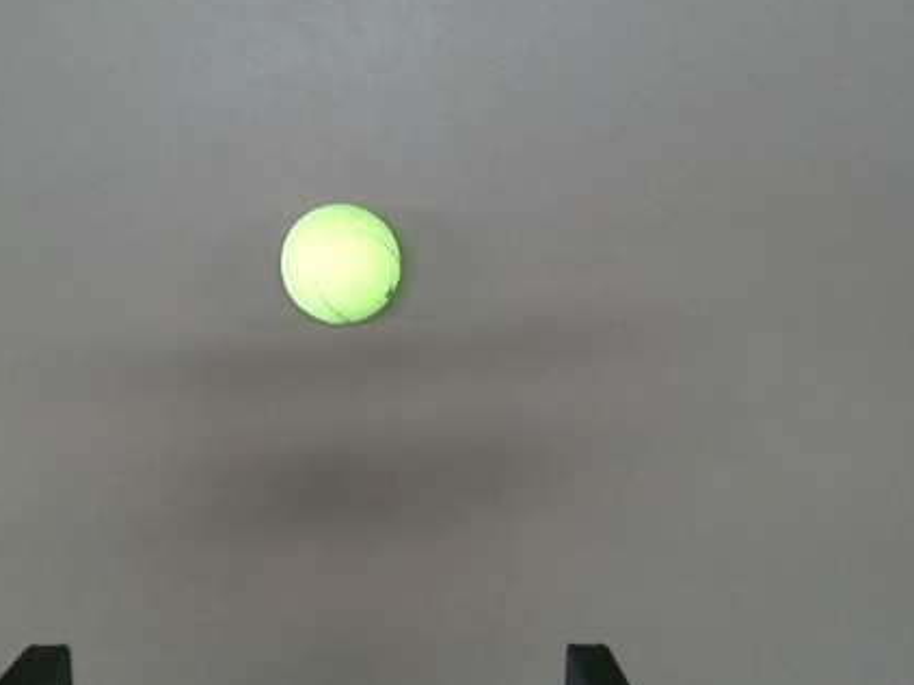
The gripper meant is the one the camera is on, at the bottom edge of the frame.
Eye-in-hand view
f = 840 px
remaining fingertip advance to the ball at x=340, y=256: 290mm
